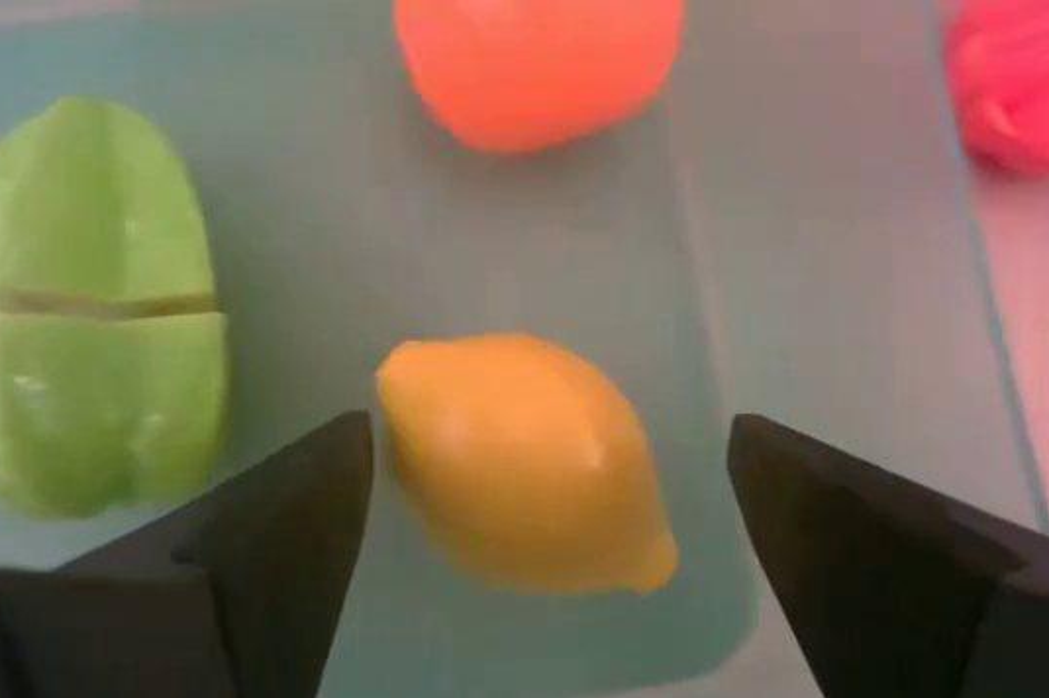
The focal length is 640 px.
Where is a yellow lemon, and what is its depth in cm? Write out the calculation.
Location: (520, 448)
Edges: (496, 334), (556, 594)
Size in pixels = √((556 − 496)² + (594 − 334)²) = 267 px
Physical size ≈ 4.7 cm
Distance from the camera = focal length × physical size / size in pixels = 640 × 4.7 / 267 = 11.3 cm
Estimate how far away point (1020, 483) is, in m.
0.152
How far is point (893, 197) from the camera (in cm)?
15.9
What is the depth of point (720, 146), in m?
0.155
